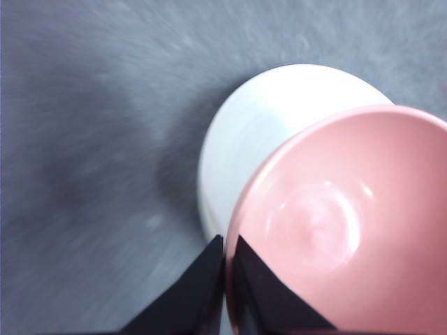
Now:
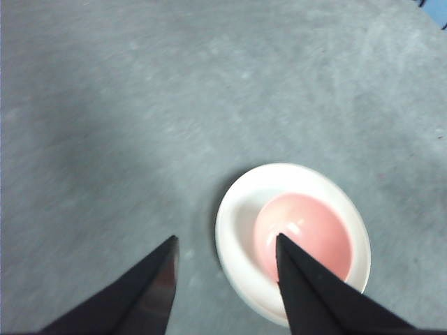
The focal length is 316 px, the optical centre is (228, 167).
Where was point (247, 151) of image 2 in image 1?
[252, 46]
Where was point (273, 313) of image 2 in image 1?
hidden
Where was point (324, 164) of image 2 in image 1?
[369, 69]
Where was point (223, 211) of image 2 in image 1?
[213, 144]
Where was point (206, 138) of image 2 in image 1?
[183, 23]
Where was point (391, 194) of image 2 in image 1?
out of view
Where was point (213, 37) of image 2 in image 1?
out of view
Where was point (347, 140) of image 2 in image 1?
[402, 34]
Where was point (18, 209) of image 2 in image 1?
out of view
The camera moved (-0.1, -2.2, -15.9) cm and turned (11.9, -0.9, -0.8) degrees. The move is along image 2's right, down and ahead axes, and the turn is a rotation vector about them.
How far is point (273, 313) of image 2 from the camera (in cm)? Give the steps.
Match in image 1: hidden, so can't triangulate
Estimated depth ≈ 35.1 cm
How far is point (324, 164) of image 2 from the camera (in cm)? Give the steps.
Match in image 1: (369, 69)
Lens distortion: small
Corrected for the turn = (369, 69) rotated by (-11.9, 0.9, 0.8) degrees = (370, 139)
Disparity in x = 370 - 324 = 46 px
Pixels from centre = 370 - 228 = 142 px
Depth = (focal length * move right - pixels from centre * move ahead) / disparity = (316 * (-0.1) - 142 * (-15.9)) / 46 = (-31.6 - (-2257.8)) / 46 = 2226.2 / 46 = 48.4 cm
